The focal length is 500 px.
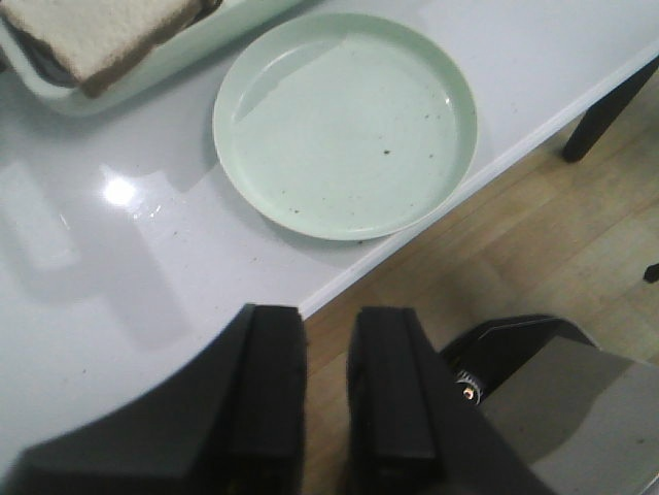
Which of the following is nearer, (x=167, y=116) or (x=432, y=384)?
(x=432, y=384)

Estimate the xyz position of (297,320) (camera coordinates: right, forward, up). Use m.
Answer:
(-0.007, 0.105, -0.020)

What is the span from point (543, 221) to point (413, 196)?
929 mm

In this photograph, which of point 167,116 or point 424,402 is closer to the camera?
point 424,402

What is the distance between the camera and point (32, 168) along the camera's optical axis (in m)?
0.37

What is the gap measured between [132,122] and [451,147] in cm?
23.6

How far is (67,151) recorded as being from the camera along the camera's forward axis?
0.37m

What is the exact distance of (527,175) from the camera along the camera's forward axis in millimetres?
1209

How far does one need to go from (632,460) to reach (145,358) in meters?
0.51

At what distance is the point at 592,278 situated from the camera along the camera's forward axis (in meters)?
1.12

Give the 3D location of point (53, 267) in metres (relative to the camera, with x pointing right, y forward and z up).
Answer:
(-0.187, 0.343, -0.029)

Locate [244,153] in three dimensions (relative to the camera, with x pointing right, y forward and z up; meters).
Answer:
(-0.062, 0.362, 0.051)

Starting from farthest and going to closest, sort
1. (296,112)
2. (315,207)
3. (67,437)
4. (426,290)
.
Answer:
(426,290)
(296,112)
(315,207)
(67,437)

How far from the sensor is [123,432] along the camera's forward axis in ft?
0.23

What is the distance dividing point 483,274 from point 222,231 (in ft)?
2.91

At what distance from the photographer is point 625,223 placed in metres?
1.17

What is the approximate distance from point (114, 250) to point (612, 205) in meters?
1.16

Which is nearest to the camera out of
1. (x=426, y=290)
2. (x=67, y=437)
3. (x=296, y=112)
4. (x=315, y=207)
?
(x=67, y=437)

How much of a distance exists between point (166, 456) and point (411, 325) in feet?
0.18

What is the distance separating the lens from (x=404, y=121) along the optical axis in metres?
0.37

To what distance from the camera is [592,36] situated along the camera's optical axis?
1.309ft

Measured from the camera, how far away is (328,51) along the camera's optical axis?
1.282 feet

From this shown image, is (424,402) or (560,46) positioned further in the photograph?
(560,46)
